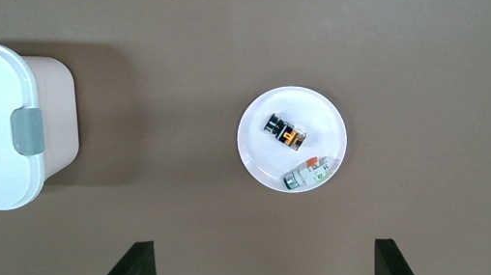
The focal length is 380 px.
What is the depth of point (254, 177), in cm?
64.3
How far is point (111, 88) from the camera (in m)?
0.652
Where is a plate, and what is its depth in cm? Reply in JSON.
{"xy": [303, 107], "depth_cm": 63.7}
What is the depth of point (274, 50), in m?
0.626
